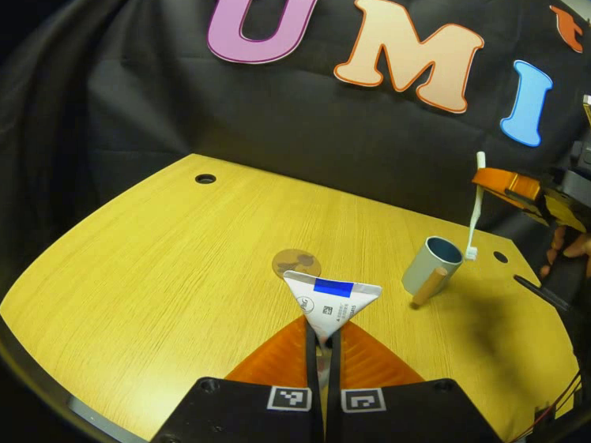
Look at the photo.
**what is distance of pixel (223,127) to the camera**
0.624 meters

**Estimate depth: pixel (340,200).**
0.652 meters

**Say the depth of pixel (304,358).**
0.095 meters

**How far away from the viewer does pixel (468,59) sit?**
0.370 meters

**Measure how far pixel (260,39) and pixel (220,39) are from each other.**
0.108 meters

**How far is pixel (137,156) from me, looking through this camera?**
0.671 meters

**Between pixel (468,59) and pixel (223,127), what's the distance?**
0.663 meters

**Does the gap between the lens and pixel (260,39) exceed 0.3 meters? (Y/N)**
Y

